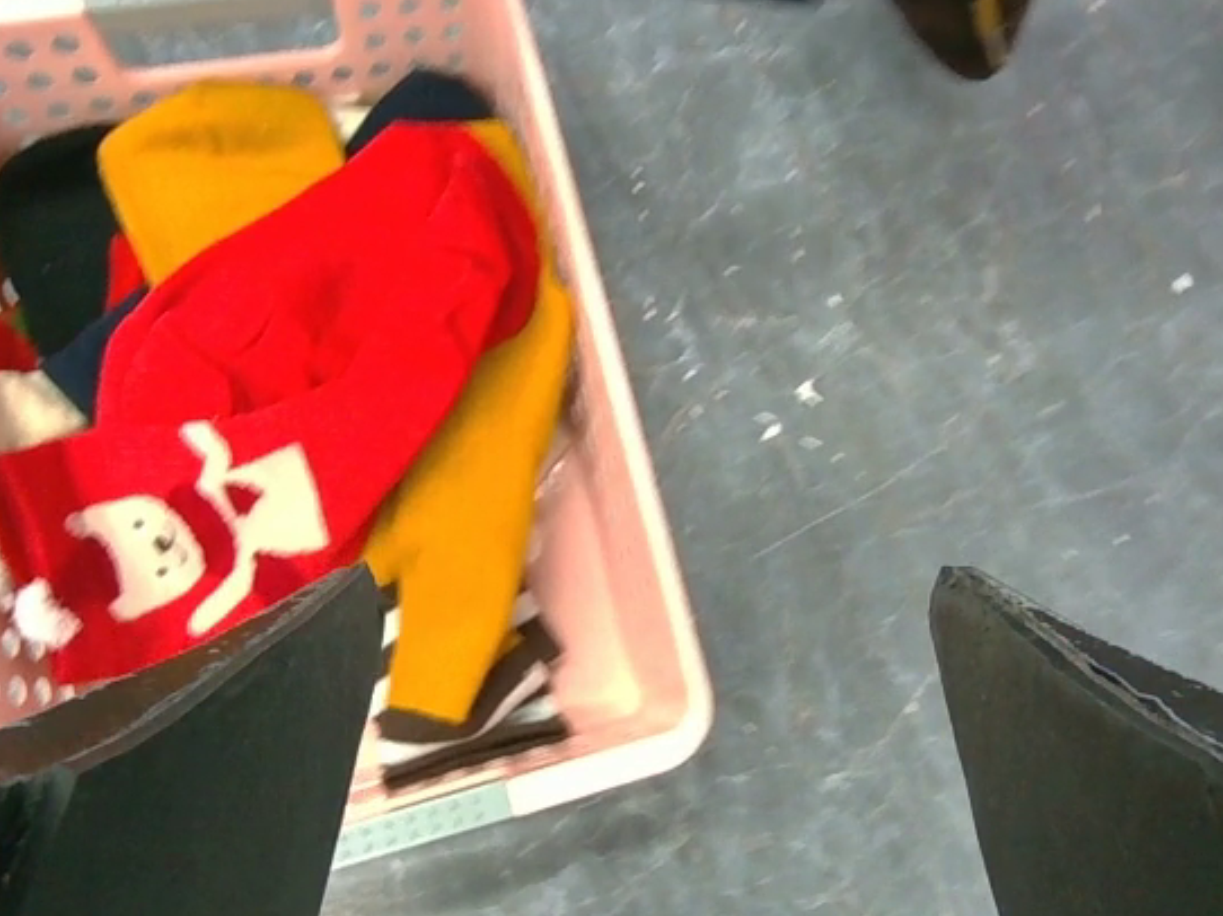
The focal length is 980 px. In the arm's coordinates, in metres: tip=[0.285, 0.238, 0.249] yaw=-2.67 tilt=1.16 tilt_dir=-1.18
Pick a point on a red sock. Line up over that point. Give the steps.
Red sock: at (308, 339)
Where the gripper would land: (546, 678)
Offset right in the image ≈ -0.089 m
Offset up in the image ≈ 0.112 m
Image right, in the arm's axes = (cos(yaw), sin(yaw)) = (cos(-2.67), sin(-2.67)) = (-0.891, -0.454)
Image up, in the arm's axes = (-sin(yaw), cos(yaw)) = (0.454, -0.891)
Move = offset right · image right + offset up · image up = -0.089 · (-0.891, -0.454) + 0.112 · (0.454, -0.891) = (0.130, -0.059) m
Goal = tip + move = (0.285, 0.238) + (0.130, -0.059) = (0.415, 0.179) m
Length of the move = √(0.130² + (-0.059)²) = 0.143 m
Lined up to begin with (within 0.02 m)? 0.143 ≥ 0.02, so no
